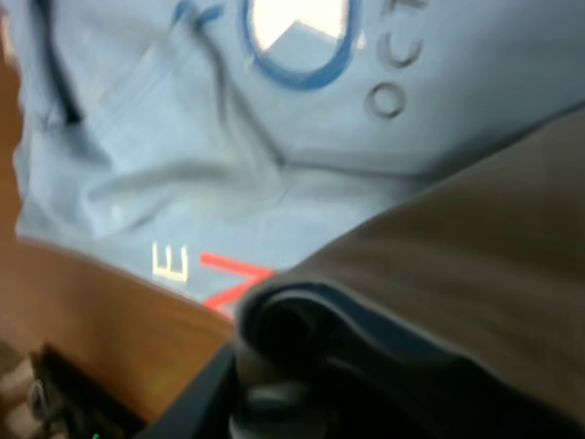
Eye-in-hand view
Please report how much more distance separates the camera from the spot at pixel (557, 176) than from the spot at pixel (191, 392).
A. 7 centimetres B. 15 centimetres C. 71 centimetres D. 33 centimetres
Answer:
A. 7 centimetres
Estimate how far from the lens the spot at pixel (522, 176) is.
A. 14 centimetres B. 25 centimetres
Answer:
A. 14 centimetres
Which is the far one, the spot at pixel (276, 151) or the spot at pixel (508, 194)?
A. the spot at pixel (276, 151) B. the spot at pixel (508, 194)
Answer:
A. the spot at pixel (276, 151)
Depth of the spot at pixel (120, 221) from the viewer?
A. 24 centimetres B. 14 centimetres
Answer:
A. 24 centimetres
Give me the range from the camera to the spot at pixel (187, 354).
A. 14 centimetres B. 64 centimetres C. 30 centimetres
Answer:
C. 30 centimetres
